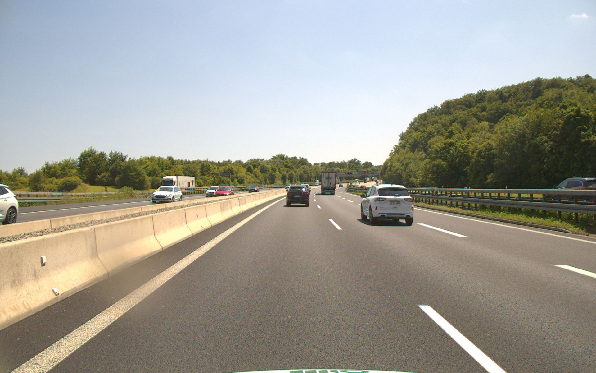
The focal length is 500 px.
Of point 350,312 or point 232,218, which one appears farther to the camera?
point 232,218

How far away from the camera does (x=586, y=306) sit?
673 centimetres

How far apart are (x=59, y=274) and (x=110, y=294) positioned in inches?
28.4

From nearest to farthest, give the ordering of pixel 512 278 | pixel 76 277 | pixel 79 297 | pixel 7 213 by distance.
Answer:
pixel 79 297, pixel 76 277, pixel 512 278, pixel 7 213

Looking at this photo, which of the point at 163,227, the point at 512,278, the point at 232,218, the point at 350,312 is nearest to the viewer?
the point at 350,312

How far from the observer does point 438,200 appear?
1678 inches

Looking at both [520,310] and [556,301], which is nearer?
[520,310]

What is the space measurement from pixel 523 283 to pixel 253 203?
29.6 meters

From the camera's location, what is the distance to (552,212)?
22.8m

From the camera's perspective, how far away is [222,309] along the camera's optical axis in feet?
20.5

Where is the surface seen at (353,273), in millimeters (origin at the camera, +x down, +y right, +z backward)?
(1539, 912, -9059)

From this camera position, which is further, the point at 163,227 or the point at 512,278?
the point at 163,227

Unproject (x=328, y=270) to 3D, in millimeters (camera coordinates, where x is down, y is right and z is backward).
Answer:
(1532, 480, -9246)

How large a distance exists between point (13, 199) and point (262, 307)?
16673 mm

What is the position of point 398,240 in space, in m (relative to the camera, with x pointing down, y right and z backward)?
(1.61, 2.83, -14.88)

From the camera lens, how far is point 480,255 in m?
11.5

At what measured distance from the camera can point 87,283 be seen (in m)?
7.39

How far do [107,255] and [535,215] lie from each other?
2019 centimetres

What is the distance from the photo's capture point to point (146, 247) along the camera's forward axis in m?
10.7

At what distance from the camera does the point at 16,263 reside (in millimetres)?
5872

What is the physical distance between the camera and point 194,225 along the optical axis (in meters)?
16.0

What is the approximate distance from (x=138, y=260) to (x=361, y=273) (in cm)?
438

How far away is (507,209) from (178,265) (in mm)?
22562
